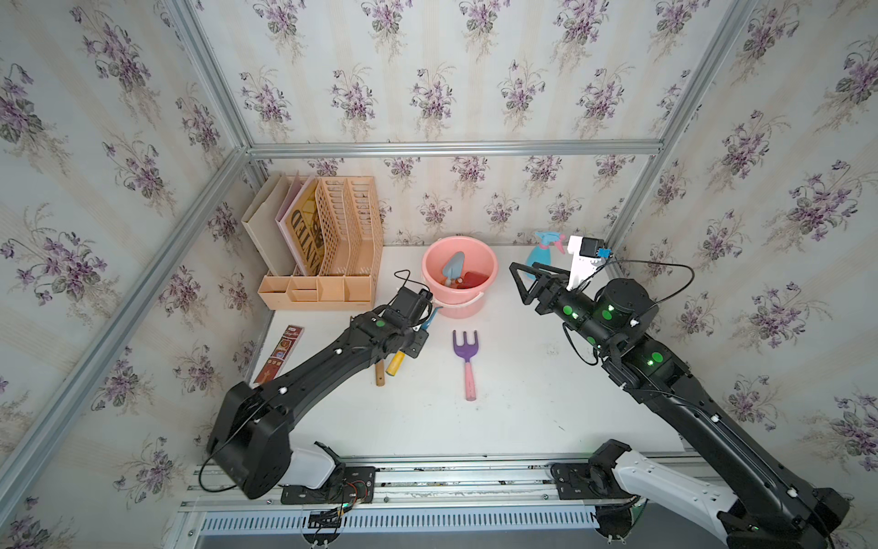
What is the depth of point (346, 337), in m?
0.53
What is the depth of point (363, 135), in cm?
96.6
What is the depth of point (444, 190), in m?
1.11
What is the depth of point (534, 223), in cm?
121.0
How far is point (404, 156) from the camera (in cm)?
102.7
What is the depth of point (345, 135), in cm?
96.3
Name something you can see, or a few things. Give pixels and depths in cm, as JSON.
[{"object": "purple rake pink handle", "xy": [467, 350], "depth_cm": 95.4}, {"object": "red shovel wooden handle", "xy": [470, 279], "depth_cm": 99.6}, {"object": "yellow lettered book", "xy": [304, 226], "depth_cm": 97.2}, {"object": "pink plastic bucket", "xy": [458, 271], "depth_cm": 104.5}, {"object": "pink folder", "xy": [298, 188], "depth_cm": 94.8}, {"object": "beige plastic file organizer", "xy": [350, 219], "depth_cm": 108.0}]
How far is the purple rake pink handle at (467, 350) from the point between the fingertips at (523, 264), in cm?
40.5
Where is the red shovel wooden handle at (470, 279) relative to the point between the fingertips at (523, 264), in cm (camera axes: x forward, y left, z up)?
36.4, 6.7, -3.2
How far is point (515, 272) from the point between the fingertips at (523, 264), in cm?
4.7
